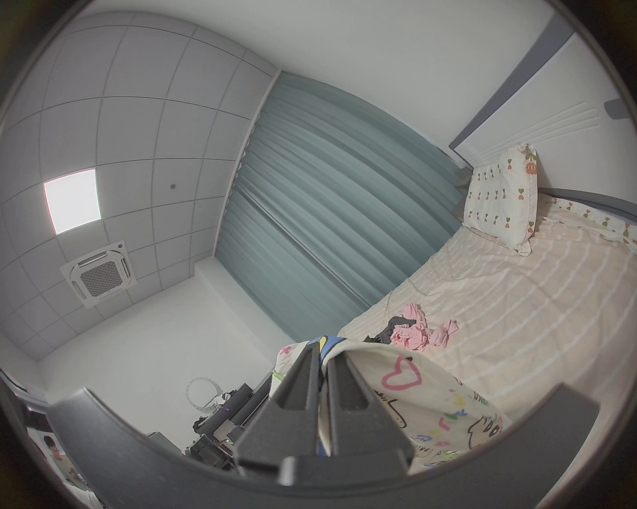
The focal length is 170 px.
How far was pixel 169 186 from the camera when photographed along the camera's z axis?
5.068 feet

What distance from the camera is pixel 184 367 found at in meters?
1.91

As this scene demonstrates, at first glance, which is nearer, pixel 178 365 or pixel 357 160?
pixel 357 160

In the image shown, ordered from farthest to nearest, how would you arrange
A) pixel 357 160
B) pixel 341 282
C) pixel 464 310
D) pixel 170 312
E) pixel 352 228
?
pixel 170 312
pixel 341 282
pixel 352 228
pixel 357 160
pixel 464 310

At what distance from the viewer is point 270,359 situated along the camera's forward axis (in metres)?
2.62

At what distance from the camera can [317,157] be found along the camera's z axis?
1671 mm

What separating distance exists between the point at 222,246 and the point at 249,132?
6.611 feet

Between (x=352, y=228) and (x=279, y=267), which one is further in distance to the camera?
(x=279, y=267)

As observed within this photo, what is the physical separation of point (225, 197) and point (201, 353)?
2.54m

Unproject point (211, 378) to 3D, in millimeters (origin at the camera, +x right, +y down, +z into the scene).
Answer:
(-1639, 1902, 2031)

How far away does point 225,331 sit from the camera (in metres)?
2.68

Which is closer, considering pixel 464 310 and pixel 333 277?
pixel 464 310

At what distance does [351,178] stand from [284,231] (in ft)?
3.48

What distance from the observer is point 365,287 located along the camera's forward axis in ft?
6.26

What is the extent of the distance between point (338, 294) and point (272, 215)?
1.32 meters

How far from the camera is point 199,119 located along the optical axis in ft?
4.15

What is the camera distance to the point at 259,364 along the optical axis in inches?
101.48

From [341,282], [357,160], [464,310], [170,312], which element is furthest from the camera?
[170,312]

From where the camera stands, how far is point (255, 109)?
5.545ft

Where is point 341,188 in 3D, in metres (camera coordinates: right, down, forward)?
(0.239, -0.681, 1.674)

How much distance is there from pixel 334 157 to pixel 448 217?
48.74 inches

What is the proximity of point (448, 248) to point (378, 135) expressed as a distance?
1.16 m

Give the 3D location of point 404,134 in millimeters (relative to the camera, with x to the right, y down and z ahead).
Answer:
(778, -1076, 1242)
